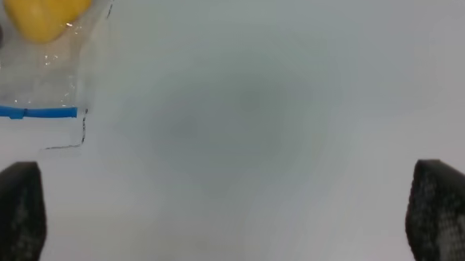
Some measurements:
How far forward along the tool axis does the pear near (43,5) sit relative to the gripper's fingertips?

37.9 cm

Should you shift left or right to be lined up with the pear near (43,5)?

left

